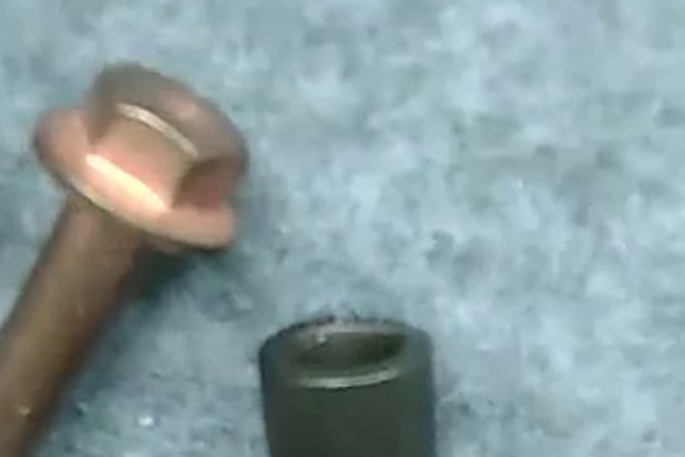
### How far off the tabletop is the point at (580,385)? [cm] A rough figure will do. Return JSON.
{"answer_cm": 0}

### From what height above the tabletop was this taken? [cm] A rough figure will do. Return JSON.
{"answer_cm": 10}

